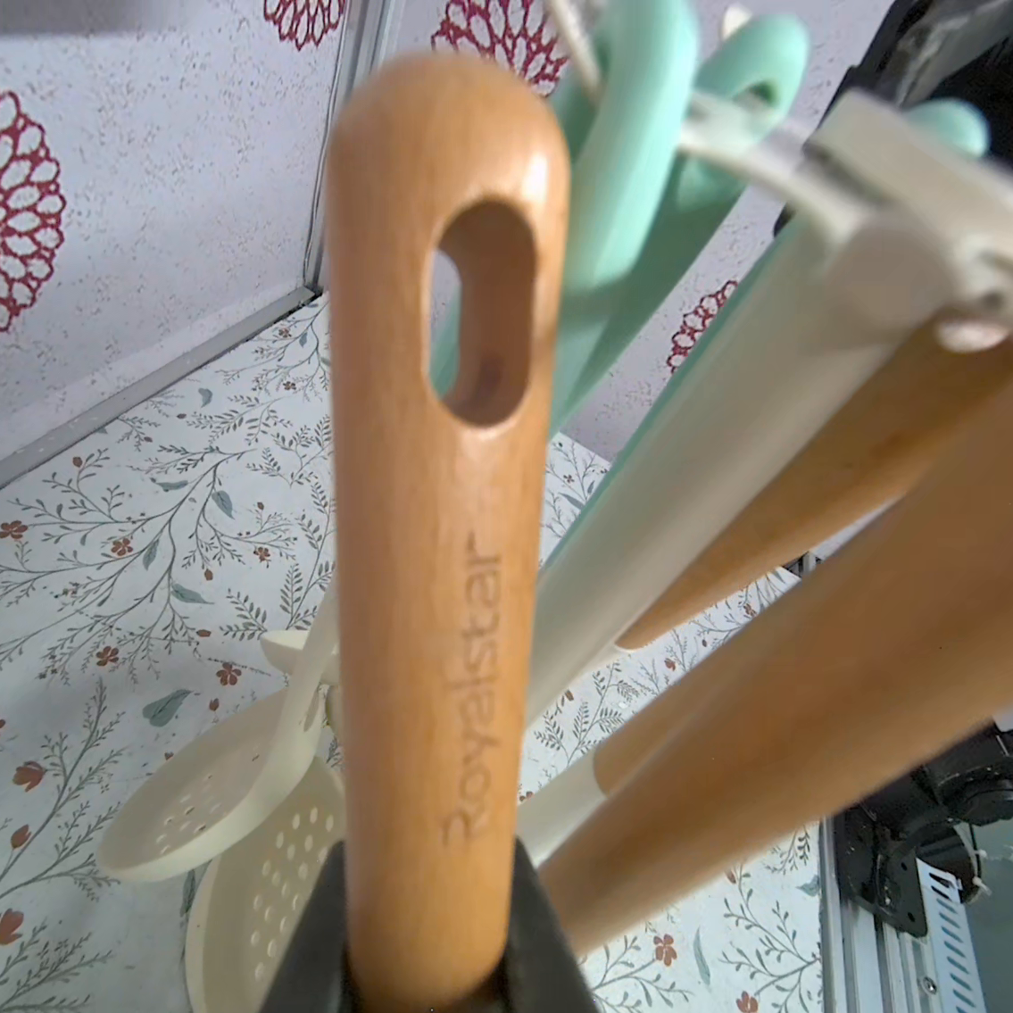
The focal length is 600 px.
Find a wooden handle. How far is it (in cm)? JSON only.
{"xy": [448, 165], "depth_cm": 4.5}
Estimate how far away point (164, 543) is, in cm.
47.4
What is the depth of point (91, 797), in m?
0.355
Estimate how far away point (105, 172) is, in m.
0.452
